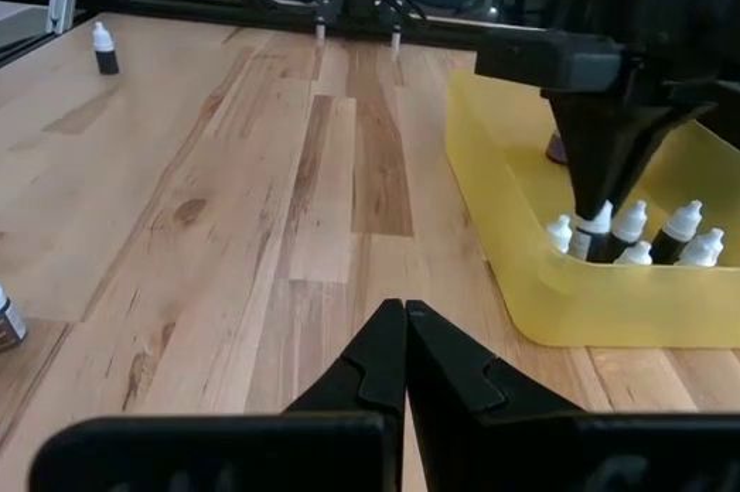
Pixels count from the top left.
If a marble started at the small white-capped bottle at (565, 232) and rolled straight toward the right edge of the photo, would it cross the photo's centre line?
[A] no
[B] yes
Answer: [A] no
If only the small white-capped bottle at (565, 232) can be moved, which way, right or left, should it go in the camera image to line up with the gripper?
[A] left
[B] right
Answer: [A] left
